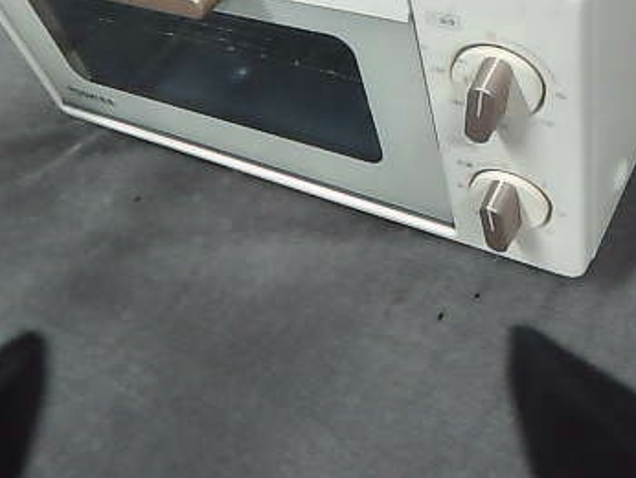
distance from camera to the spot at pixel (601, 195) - 375 mm
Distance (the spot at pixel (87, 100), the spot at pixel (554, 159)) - 322 mm
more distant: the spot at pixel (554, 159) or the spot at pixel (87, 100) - The spot at pixel (87, 100)
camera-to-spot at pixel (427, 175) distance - 401 mm
